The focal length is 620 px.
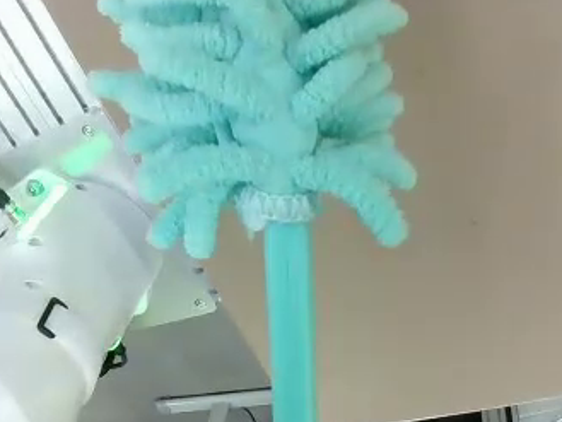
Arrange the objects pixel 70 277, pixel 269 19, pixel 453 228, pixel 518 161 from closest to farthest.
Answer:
pixel 269 19
pixel 518 161
pixel 453 228
pixel 70 277

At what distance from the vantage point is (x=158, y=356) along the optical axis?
1800mm

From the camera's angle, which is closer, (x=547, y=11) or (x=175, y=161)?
(x=175, y=161)

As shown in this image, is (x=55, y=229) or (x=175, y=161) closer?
(x=175, y=161)

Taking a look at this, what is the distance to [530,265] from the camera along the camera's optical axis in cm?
37.6

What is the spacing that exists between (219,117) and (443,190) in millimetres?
262

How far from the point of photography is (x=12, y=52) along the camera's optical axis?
19.09 inches

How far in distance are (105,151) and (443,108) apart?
1.030 ft

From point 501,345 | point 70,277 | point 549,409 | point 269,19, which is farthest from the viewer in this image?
point 549,409

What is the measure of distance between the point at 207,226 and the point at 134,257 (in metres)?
0.442

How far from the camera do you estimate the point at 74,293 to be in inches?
18.15

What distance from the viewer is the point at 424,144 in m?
0.340

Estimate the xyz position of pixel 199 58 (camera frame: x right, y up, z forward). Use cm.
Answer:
(-1.5, 2.8, 11.2)

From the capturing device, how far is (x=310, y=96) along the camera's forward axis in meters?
0.113

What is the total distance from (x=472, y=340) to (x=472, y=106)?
0.181 metres

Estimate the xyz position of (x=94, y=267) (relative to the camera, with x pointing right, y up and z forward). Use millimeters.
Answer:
(-153, -44, 492)

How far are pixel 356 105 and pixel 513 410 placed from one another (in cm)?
157.8

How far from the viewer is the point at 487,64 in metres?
0.308

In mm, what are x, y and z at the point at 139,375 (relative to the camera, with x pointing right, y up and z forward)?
(-448, -511, 1857)

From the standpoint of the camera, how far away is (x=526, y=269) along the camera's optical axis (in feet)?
1.241

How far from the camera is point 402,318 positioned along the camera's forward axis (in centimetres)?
41.8

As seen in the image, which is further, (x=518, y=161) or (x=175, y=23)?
(x=518, y=161)

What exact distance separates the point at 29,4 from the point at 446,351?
42.6 centimetres
